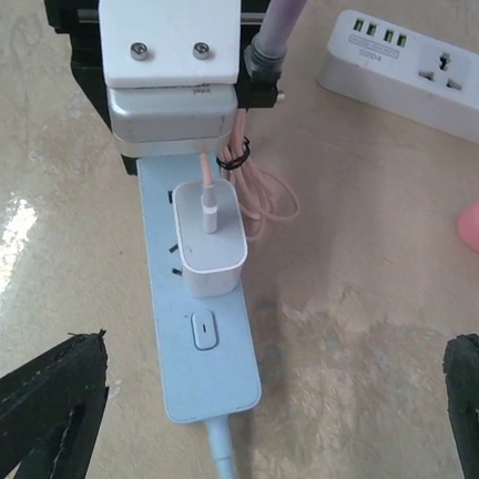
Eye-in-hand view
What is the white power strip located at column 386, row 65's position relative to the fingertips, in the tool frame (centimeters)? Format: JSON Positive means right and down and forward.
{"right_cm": 7, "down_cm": -3, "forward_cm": 23}

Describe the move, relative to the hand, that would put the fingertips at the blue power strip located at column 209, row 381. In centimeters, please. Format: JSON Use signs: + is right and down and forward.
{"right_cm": -3, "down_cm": 8, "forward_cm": 7}

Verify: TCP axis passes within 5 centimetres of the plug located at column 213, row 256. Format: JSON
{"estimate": true}

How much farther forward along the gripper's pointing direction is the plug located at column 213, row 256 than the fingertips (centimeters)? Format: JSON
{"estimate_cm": 8}

